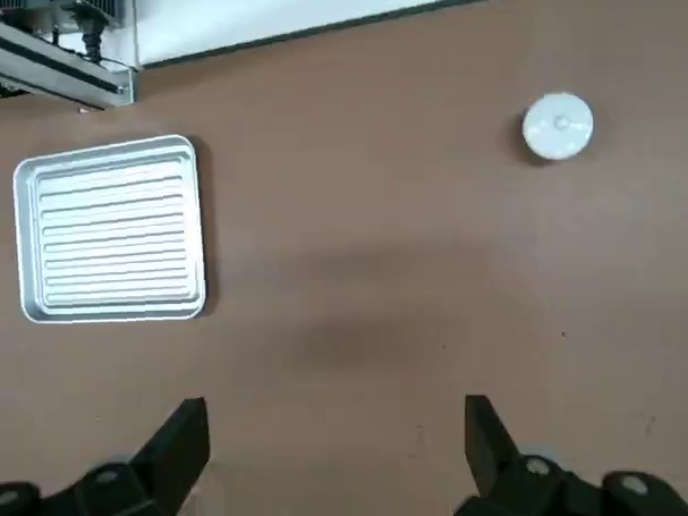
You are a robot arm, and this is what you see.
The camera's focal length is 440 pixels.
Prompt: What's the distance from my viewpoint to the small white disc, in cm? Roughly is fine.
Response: Measured from the camera, the small white disc is 34 cm away.

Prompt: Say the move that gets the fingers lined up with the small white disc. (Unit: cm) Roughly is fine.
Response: Lining up the fingers on the small white disc means moving them 16 cm right and 13 cm up.

